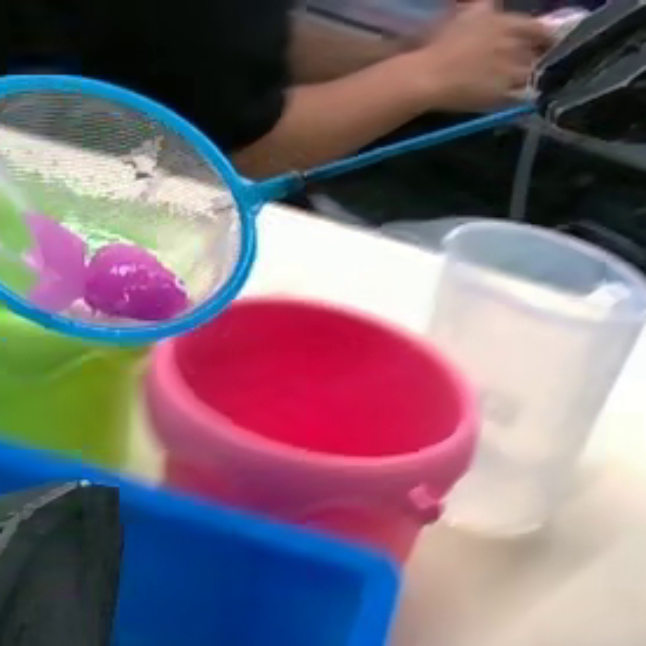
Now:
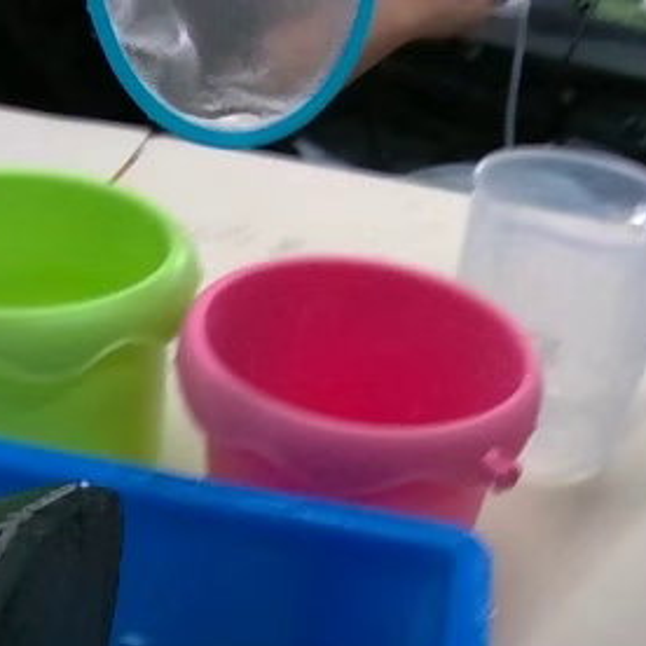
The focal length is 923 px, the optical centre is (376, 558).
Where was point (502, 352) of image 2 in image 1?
[442, 399]
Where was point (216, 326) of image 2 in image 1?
[182, 349]
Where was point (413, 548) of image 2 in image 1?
[334, 567]
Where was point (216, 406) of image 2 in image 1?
[174, 421]
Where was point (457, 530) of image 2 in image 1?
[376, 556]
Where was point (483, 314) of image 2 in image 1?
[428, 363]
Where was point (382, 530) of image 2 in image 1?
[308, 546]
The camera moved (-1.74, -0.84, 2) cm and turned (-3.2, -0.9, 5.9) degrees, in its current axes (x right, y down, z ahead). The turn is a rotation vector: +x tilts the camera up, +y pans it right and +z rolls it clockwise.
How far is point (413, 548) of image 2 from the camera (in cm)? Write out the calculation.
Match in image 1: (334, 567)
Lens distortion: small
Corrected for the turn = (334, 567) rotated by (3.2, 0.9, -5.9) degrees = (347, 519)
Parallax in x = 347 − 413 = -66 px
Pixels from centre = 347 − 376 = -29 px
Depth = (focal length × move right − pixels from centre × move ahead) / parallax = (923 × (-1.74) − (-29) × 2) / (-66) = (-1606.02 − (-58)) / (-66) = -1548.02 / (-66) = 23.5 cm
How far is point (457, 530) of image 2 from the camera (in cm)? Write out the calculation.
Match in image 1: (376, 556)
Lens distortion: small
Corrected for the turn = (376, 556) rotated by (3.2, 0.9, -5.9) degrees = (388, 504)
Parallax in x = 388 − 457 = -69 px
Pixels from centre = 388 − 376 = 12 px
Depth = (focal length × move right − pixels from centre × move ahead) / parallax = (923 × (-1.74) − 12 × 2) / (-69) = (-1606.02 − 24) / (-69) = -1630.02 / (-69) = 23.6 cm
